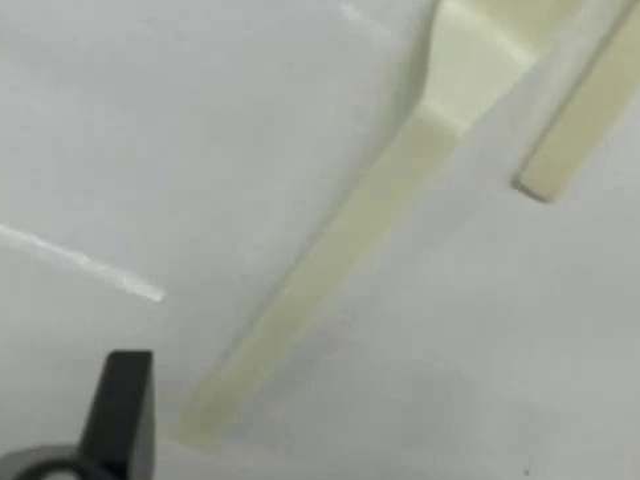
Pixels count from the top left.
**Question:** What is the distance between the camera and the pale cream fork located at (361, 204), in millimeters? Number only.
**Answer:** 202

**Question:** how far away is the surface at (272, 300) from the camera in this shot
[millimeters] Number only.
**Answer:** 206

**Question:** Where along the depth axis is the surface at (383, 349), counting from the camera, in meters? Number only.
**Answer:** 0.214

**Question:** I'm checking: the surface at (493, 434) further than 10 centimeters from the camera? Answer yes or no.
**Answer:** yes

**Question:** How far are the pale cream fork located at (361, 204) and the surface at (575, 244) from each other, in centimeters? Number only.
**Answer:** 4.7

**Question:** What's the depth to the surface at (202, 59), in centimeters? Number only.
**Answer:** 18.8

